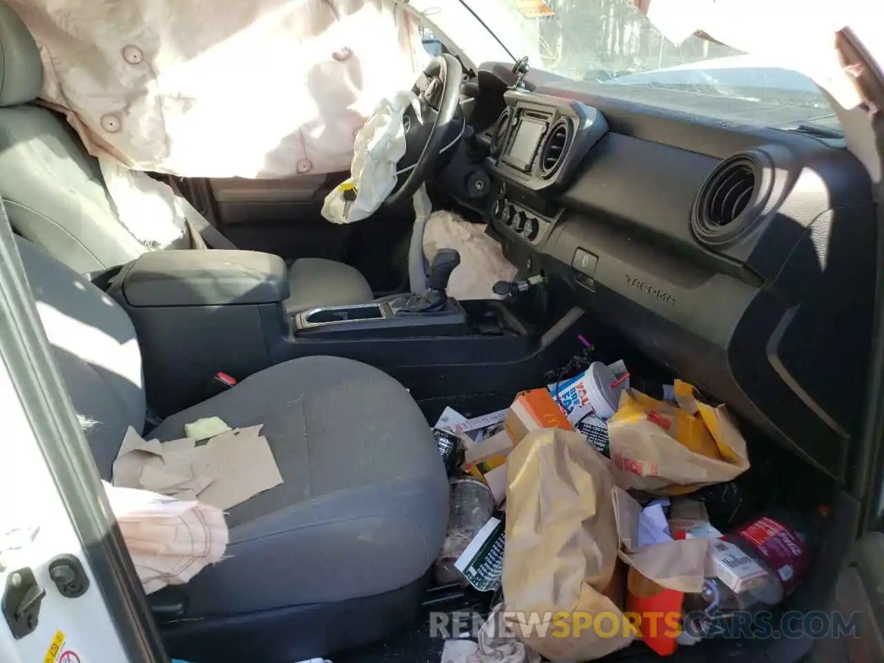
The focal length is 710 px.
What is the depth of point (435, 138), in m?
1.798
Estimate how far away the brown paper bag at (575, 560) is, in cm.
108.9
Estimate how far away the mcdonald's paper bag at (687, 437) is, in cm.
118.9
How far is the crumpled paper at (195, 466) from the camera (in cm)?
117.6
